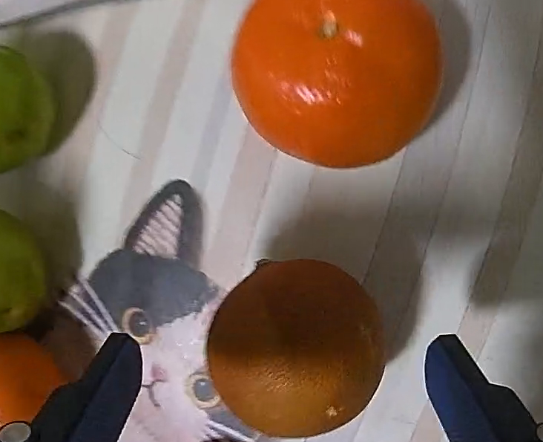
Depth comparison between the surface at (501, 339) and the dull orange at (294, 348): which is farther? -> The surface at (501, 339)
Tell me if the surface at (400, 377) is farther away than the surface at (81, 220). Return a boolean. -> False
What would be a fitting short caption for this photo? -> Round fruits on a striped cat-print surface
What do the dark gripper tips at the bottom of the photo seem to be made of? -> Rubber or plastic
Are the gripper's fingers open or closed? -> Open
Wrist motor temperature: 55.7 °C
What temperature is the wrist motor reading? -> The wrist motor is reading 55.7 °C.
